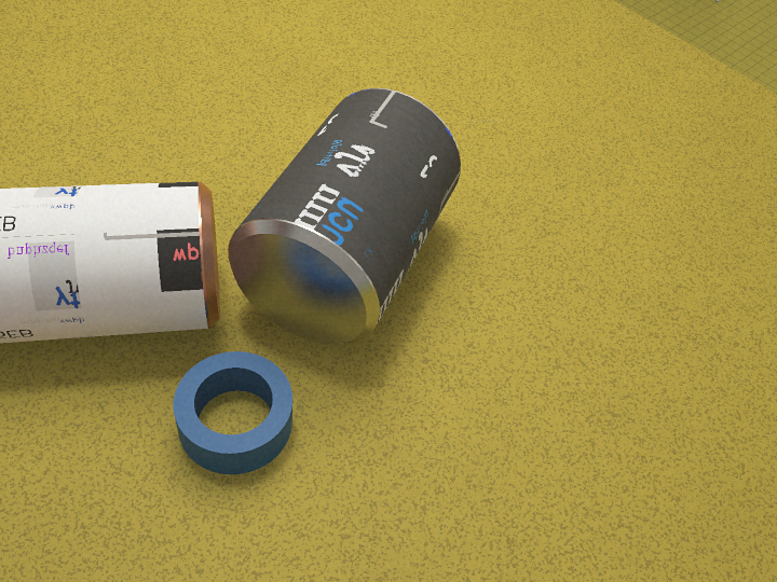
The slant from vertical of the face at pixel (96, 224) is 74 degrees.
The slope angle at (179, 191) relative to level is 17 degrees.
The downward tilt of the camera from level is 51 degrees.
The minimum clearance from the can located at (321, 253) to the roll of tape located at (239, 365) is 2.6 centimeters.
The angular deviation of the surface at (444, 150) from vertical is 38 degrees.
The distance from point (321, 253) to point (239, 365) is 6.3 centimeters.
